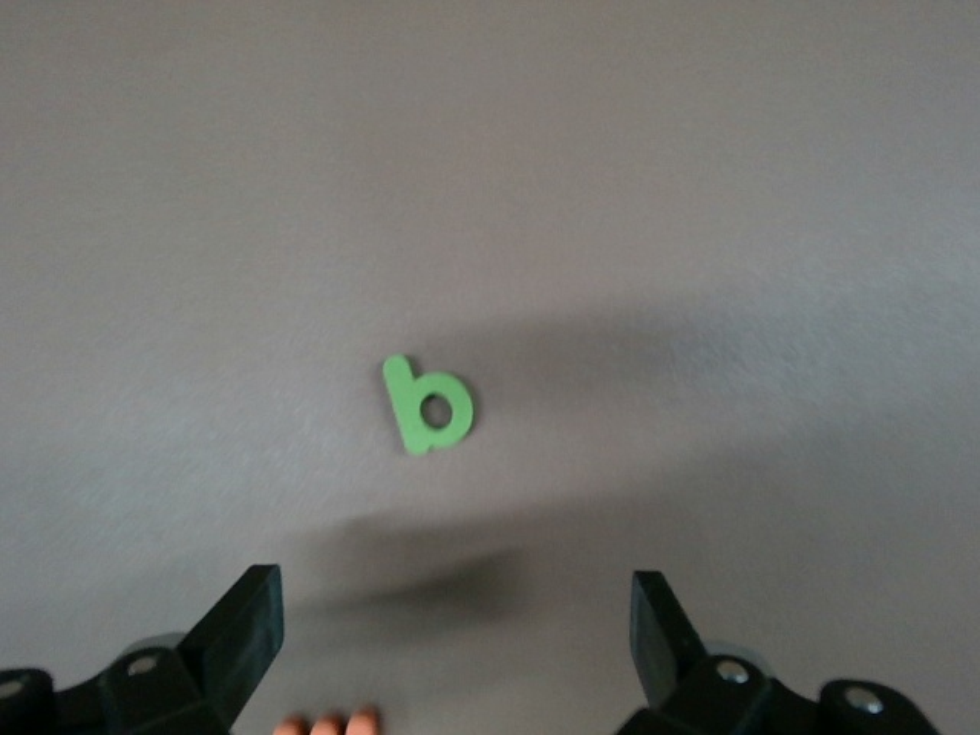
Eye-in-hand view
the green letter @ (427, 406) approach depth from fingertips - 4 centimeters
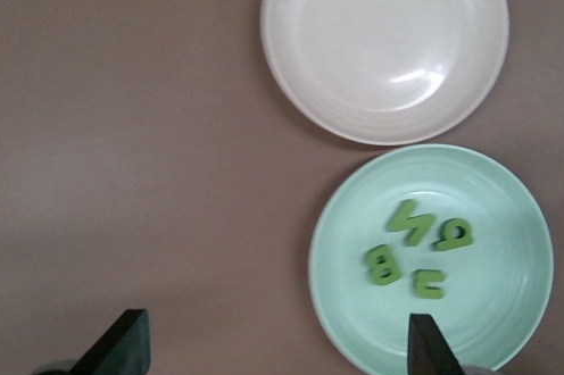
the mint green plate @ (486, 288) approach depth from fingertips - 20 centimeters
